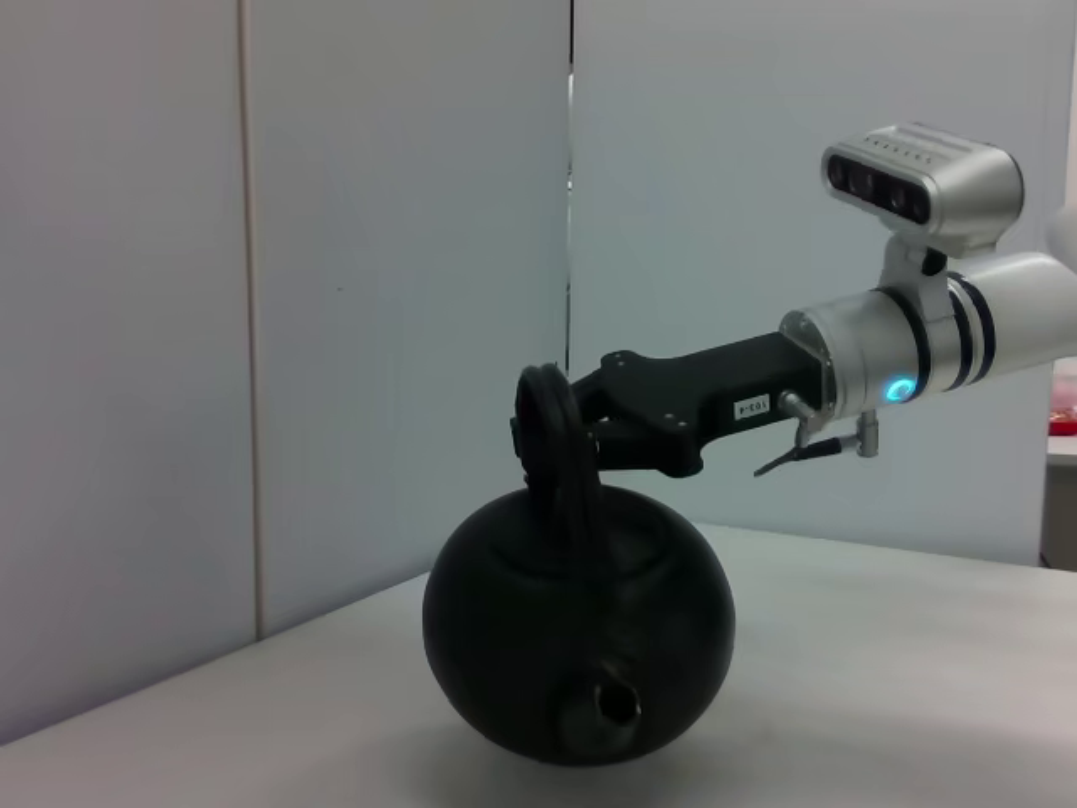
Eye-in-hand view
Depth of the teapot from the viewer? 0.375 metres
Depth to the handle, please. 0.385 metres
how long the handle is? 0.081 metres
